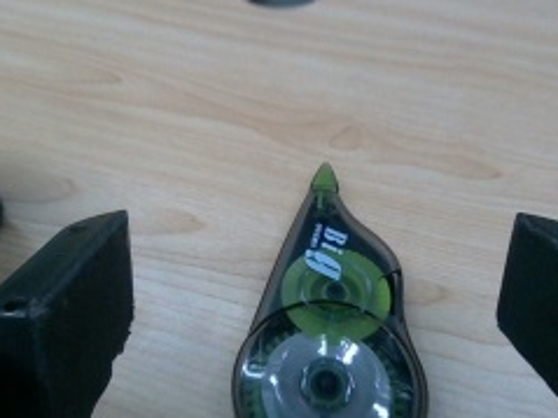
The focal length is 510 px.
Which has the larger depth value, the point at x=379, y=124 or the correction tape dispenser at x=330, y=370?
I'd go with the point at x=379, y=124.
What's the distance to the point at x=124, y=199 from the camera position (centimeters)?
18.1 centimeters, roughly.
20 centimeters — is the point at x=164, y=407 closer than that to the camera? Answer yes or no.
Yes
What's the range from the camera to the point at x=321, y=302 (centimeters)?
That's 14.0 centimeters.
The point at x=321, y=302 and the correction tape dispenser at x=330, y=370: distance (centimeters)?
Somewhere around 2.0 centimeters.
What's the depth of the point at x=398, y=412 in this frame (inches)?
Maybe 4.8 inches.
